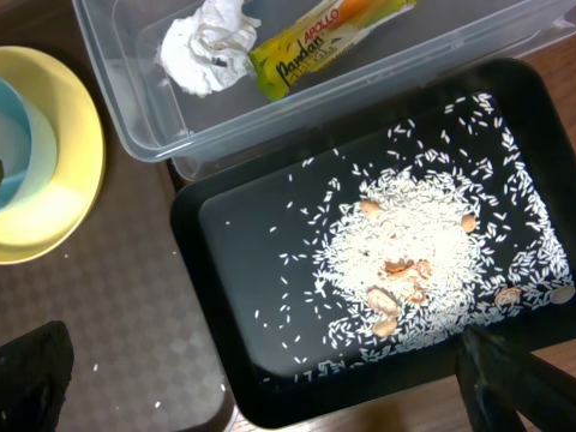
(1) If the gripper's fingertips can travel only 40 cm, is the black tray at 277,406 out of reach?
A) Yes
B) No
Solution: B
(2) What camera-frame translation would place the small yellow-green plastic snack wrapper at 339,23 exactly where the black tray at 277,406 is (left/right, up/down, forward/back)?
A) right by 4.5 cm, down by 28.9 cm, forward by 0.8 cm
B) left by 4.5 cm, up by 28.9 cm, forward by 0.8 cm
C) left by 4.5 cm, down by 28.9 cm, forward by 0.8 cm
D) right by 4.5 cm, up by 28.9 cm, forward by 0.8 cm
Solution: C
